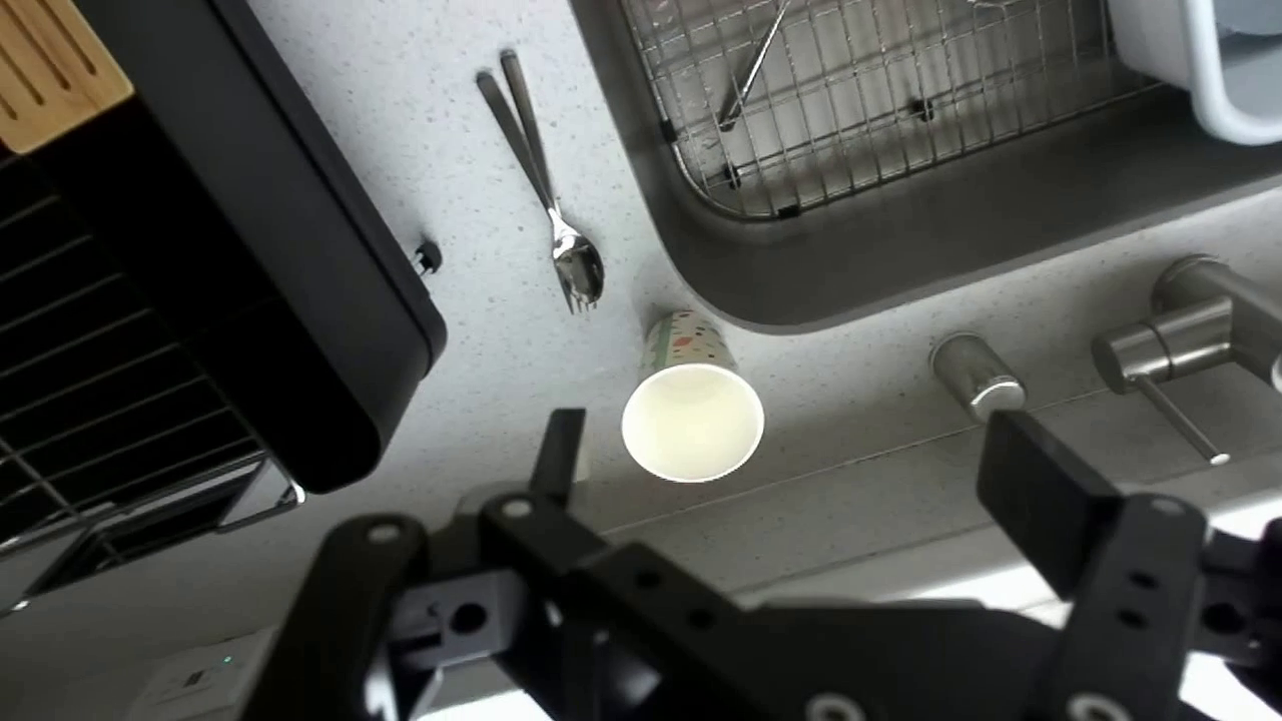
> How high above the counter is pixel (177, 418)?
9.4 cm
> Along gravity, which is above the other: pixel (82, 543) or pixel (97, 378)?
pixel (82, 543)
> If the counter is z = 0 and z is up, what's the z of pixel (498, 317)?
0.0 cm
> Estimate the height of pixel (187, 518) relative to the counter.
11.6 cm
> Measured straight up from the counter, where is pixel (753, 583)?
10.1 cm
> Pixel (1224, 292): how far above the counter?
4.8 cm
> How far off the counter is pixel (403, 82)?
0.0 cm
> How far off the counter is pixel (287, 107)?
8.4 cm
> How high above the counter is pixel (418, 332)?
9.2 cm
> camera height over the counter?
49.7 cm
